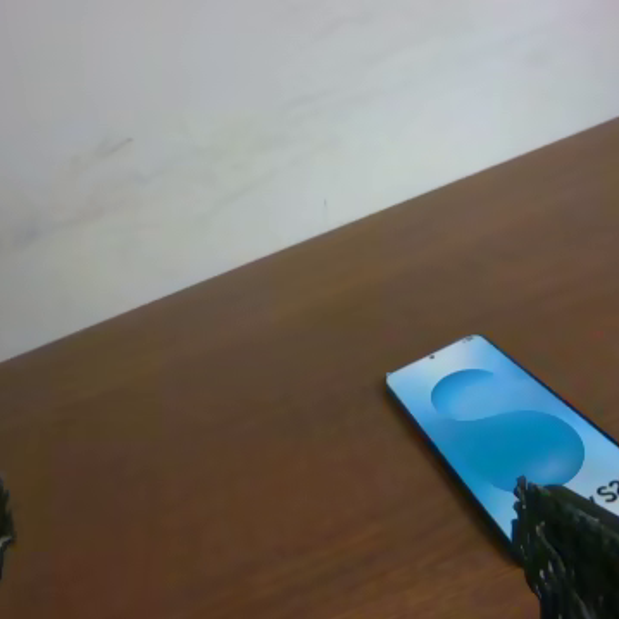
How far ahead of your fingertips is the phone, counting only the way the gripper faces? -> 18 cm along the approach axis.
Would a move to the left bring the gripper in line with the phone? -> no
